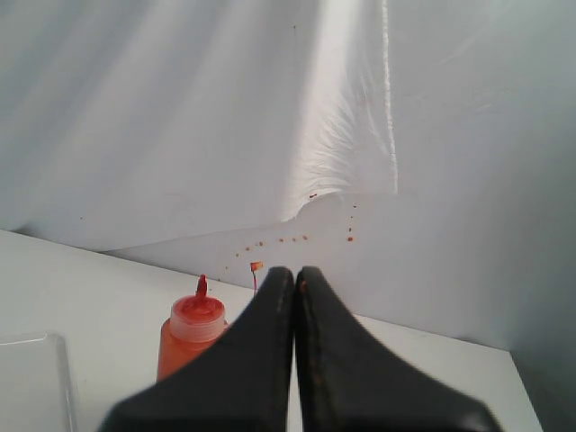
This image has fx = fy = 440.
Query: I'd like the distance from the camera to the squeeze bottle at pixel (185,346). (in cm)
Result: Approximately 42.7 cm
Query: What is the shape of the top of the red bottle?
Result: It is a rounded cap that narrows to a pointed nozzle.
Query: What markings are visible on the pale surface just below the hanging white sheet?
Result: Small reddish spots
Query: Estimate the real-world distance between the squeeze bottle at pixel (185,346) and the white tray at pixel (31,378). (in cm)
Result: Approximately 25.9 cm
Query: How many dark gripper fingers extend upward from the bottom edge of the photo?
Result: Two fingers
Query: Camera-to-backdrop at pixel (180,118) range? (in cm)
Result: Approximately 76.8 cm
